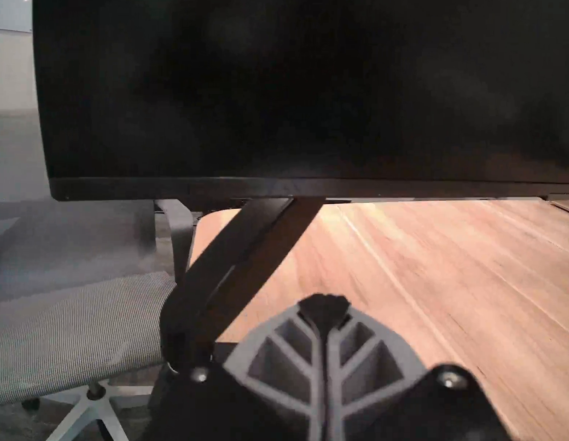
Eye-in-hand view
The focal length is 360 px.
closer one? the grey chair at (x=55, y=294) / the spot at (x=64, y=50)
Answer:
The spot at (x=64, y=50) is nearer.
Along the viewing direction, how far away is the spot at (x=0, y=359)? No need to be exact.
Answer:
Estimated at 61cm.
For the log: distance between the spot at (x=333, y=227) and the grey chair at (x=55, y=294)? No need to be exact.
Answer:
They're about 70cm apart.
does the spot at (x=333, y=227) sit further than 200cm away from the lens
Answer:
No.
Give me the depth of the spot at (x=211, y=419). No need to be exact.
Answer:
Somewhere near 7cm.
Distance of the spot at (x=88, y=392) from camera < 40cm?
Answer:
No.
